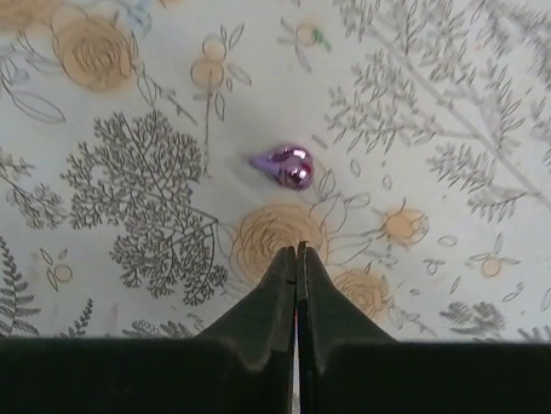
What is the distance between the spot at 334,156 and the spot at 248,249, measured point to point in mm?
My estimate is 54 mm.

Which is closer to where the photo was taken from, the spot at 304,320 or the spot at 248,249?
That's the spot at 304,320.

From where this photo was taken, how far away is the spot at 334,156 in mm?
The camera is 198 mm from the spot at 334,156.

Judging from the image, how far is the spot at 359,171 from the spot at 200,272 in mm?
My estimate is 80 mm.

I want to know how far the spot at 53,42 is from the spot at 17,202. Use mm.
That's roughly 65 mm.

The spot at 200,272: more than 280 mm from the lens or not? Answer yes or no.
No.

